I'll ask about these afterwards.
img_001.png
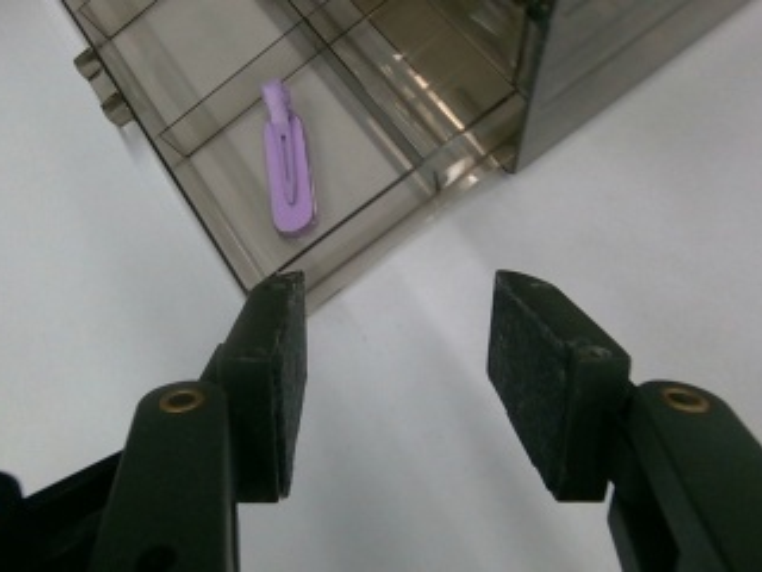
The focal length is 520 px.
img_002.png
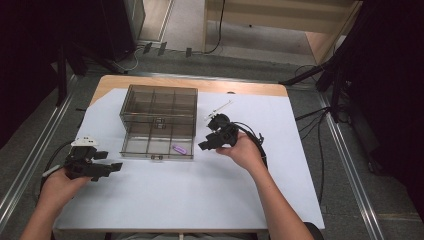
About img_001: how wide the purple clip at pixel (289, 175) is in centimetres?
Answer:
1.3
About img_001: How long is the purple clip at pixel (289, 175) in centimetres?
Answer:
5.5
